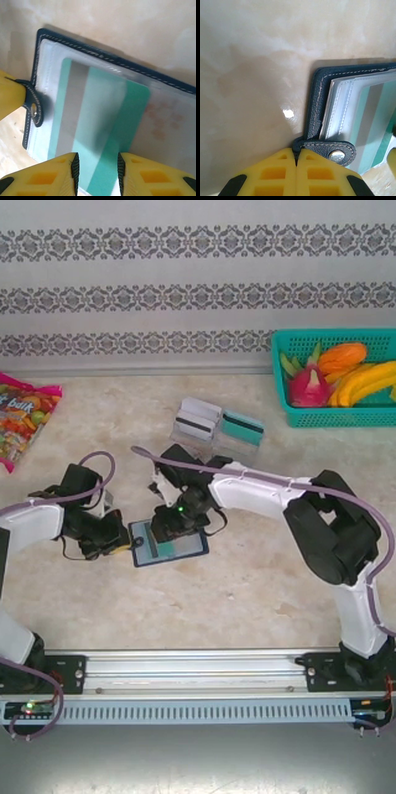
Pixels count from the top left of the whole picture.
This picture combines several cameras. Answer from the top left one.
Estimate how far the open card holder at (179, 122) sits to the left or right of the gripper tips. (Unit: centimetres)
right by 4.2 centimetres
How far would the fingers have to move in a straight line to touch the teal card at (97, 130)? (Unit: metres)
0.017 metres
